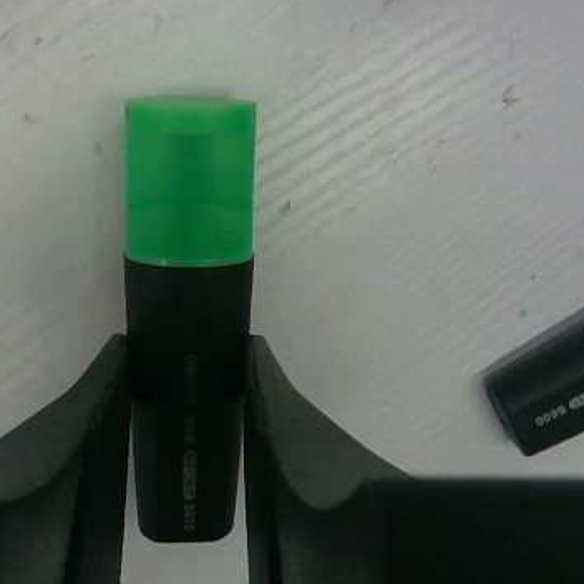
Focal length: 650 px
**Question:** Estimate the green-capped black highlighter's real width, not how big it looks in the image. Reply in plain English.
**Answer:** Just about 0.026 metres.

